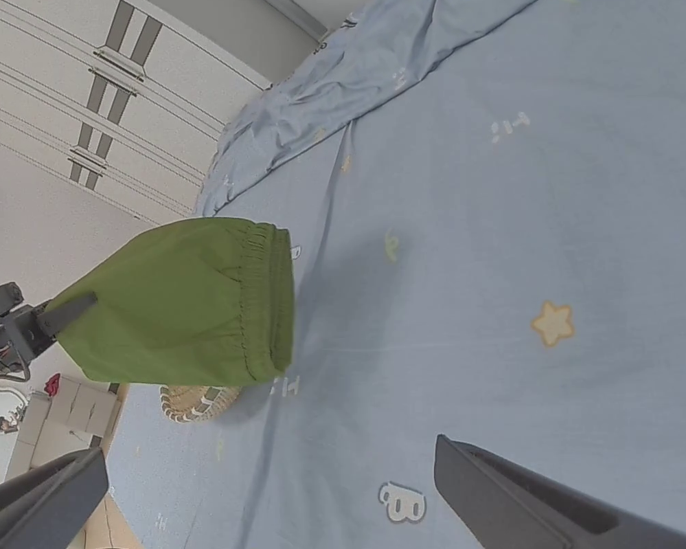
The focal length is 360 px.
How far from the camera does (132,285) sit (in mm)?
341

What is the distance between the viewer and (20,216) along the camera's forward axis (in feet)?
8.093

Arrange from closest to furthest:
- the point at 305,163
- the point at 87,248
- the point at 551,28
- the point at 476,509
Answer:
the point at 476,509
the point at 551,28
the point at 305,163
the point at 87,248

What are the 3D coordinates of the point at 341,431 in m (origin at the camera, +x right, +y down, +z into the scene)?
(0.003, 0.174, 0.383)

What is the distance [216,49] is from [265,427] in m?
1.270

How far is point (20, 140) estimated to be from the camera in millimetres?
1547

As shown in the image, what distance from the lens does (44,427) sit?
2.235 m

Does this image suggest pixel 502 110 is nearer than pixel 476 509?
No

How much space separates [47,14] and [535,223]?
1718 millimetres

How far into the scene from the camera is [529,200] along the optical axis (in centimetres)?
34.6

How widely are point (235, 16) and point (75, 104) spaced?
0.910 meters

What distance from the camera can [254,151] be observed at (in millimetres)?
909

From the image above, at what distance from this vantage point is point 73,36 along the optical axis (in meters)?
0.995

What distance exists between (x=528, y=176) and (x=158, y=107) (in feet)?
5.110

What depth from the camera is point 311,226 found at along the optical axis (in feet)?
2.071

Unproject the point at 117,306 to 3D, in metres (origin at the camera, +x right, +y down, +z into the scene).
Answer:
(-0.244, 0.036, 0.338)

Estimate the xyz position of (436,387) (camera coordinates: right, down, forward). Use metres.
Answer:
(0.090, 0.105, 0.333)

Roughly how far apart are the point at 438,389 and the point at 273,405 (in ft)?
0.822

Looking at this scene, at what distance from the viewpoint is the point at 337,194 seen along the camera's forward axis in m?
0.616

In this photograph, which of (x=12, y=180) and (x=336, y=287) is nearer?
(x=336, y=287)

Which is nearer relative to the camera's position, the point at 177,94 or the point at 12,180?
the point at 177,94

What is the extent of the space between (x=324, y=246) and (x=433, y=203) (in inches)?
7.75

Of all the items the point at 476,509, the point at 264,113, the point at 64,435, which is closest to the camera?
the point at 476,509
